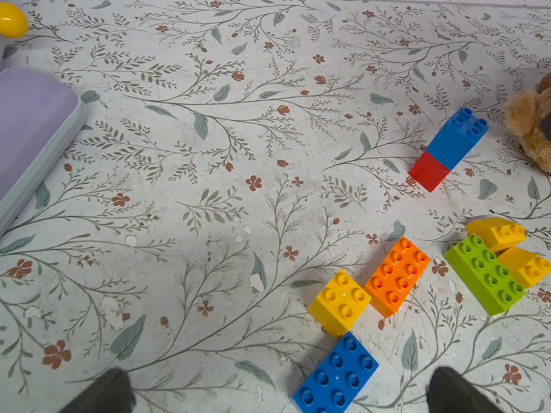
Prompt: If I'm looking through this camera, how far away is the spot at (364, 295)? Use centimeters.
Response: ~23.8 cm

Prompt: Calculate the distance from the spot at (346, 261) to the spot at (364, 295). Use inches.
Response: ~2.2 in

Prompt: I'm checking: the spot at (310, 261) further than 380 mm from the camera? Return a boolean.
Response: false

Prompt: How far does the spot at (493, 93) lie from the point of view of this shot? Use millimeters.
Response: ~423 mm

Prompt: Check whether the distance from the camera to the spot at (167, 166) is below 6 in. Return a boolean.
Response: false

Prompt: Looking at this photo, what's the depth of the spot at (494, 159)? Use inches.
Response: ~14.4 in

